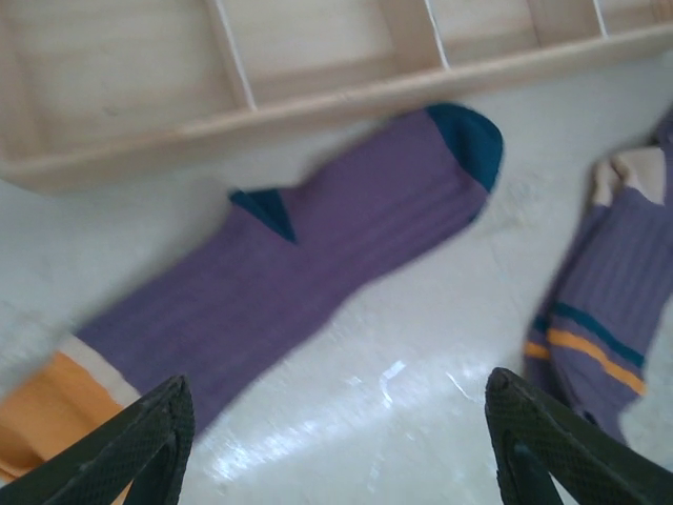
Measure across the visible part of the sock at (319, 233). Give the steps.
Physical span ≈ 27.5 cm
Edge pixels: (104, 400), (476, 112)
Apparent span = √((476 - 104)² + (400 - 112)²) = 470 px
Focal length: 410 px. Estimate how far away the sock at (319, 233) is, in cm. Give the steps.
Distance = focal length × physical span / apparent span = 410 × 27.5 / 470 = 24.0 cm
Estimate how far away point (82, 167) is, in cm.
19.3
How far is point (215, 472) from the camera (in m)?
0.240
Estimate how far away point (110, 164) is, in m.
0.202
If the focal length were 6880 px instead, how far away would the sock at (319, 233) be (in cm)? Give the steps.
Distance = focal length × physical span / apparent span = 6880 × 27.5 / 470 = 402.6 cm
